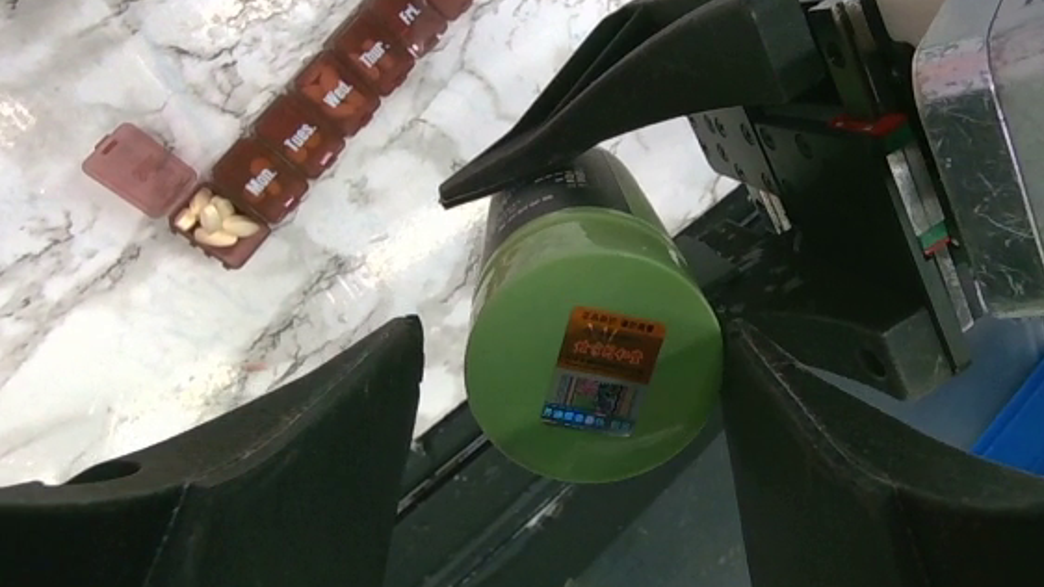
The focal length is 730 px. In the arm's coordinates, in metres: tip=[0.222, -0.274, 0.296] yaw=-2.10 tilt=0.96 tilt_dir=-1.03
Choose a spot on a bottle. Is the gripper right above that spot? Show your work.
Bottle: at (591, 368)
Spot straight below the gripper: (286, 244)
Error right in the picture: about -0.003 m
Error up in the picture: about -0.004 m
Picture right, in the arm's axes = (cos(yaw), sin(yaw)) = (cos(-2.10), sin(-2.10)) = (-0.505, -0.863)
Picture up, in the arm's axes = (-sin(yaw), cos(yaw)) = (0.863, -0.505)
Move = error right * picture right + error up * picture up = -0.003 * (-0.505, -0.863) + (-0.004) * (0.863, -0.505) = (-0.002, 0.005) m
Target = tip + move = (0.222, -0.274) + (-0.002, 0.005) = (0.220, -0.269) m
Distance to move = sqrt((-0.002)^2 + 0.005^2) = 0.005 m
Lined up (within 0.02 m)? 0.005 < 0.02, so yes
